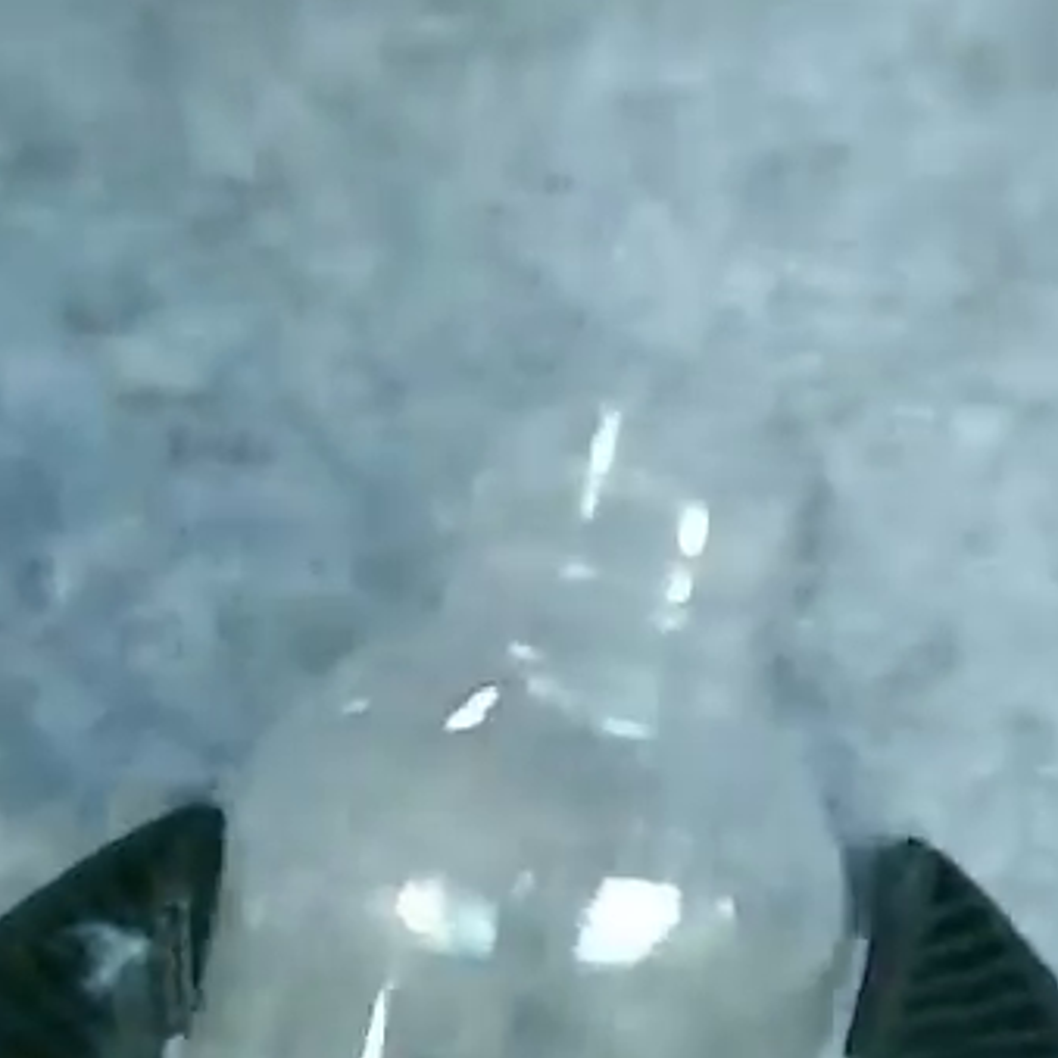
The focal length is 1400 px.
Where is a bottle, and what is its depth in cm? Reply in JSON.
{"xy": [507, 837], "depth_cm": 11.4}
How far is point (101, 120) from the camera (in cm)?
9.8
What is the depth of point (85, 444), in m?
0.107
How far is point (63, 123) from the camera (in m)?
0.098
